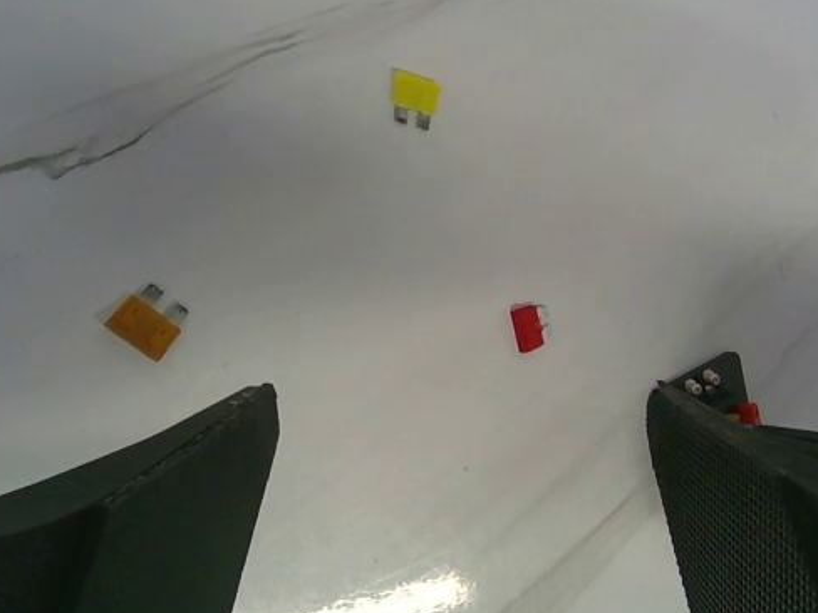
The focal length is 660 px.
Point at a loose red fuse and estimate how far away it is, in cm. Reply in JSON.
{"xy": [528, 327], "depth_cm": 27.9}
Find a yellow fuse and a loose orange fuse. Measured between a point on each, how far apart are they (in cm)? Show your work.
Yellow fuse: pixel (414, 94), depth ≈ 25.4 cm
Loose orange fuse: pixel (144, 324), depth ≈ 20.1 cm
Gap in the image plane ≈ 11.9 cm
Depth gap = 25.4 - 20.1 = 5.3 cm
Straight-line distance = √(gap in the image plane² + depth gap²) = √(11.9² + 5.3²) = 13.0 cm
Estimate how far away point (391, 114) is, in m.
0.249
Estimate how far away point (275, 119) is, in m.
0.225
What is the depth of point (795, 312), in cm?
39.3
